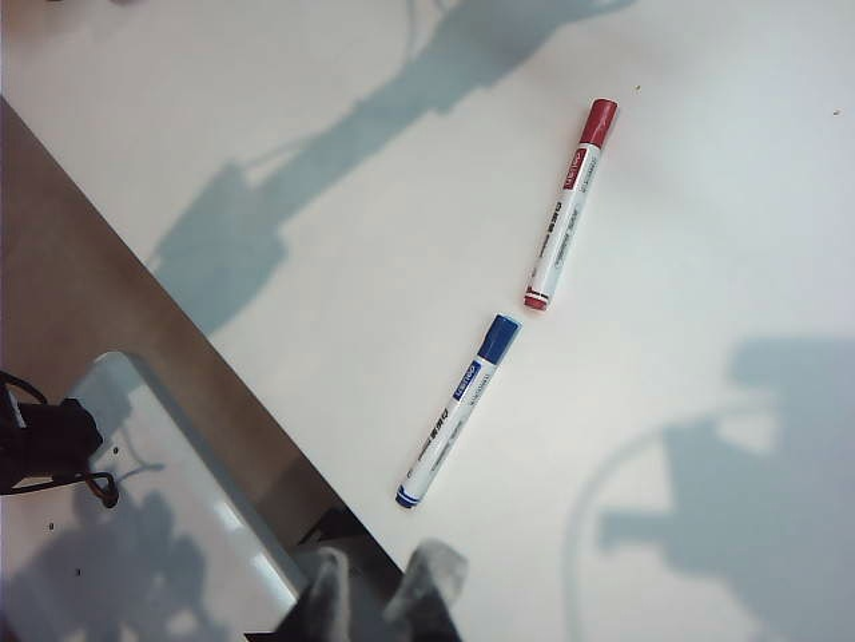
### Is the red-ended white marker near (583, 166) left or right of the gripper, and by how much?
3.9 inches right

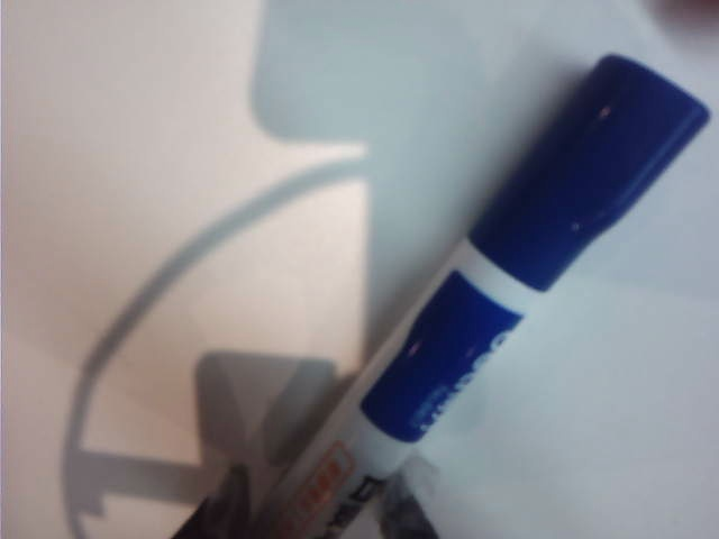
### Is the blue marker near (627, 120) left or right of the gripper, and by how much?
1.7 inches right

